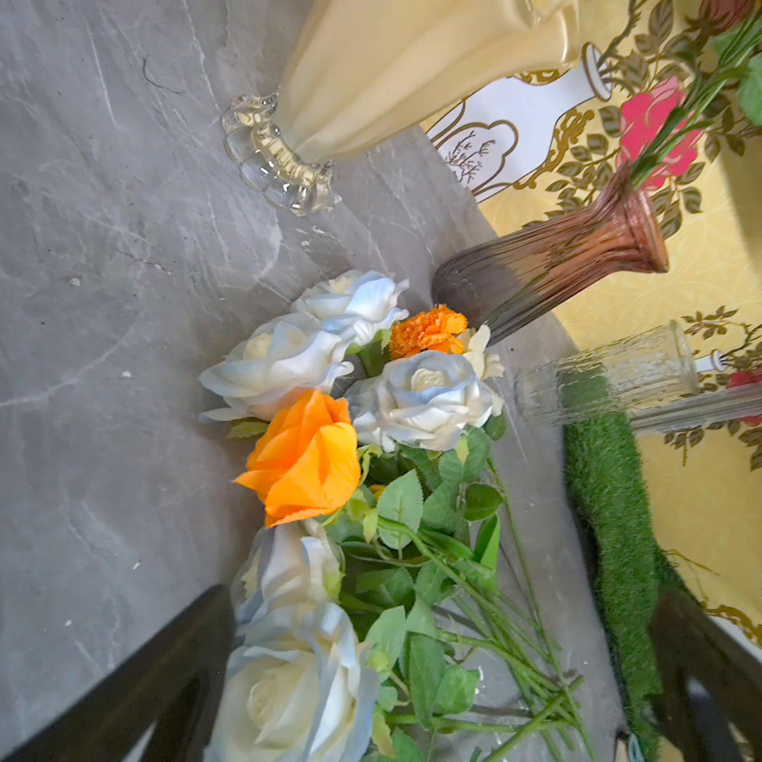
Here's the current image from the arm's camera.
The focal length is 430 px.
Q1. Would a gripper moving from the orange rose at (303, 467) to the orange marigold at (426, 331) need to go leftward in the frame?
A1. no

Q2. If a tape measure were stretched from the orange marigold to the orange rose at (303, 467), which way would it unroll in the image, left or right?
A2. left

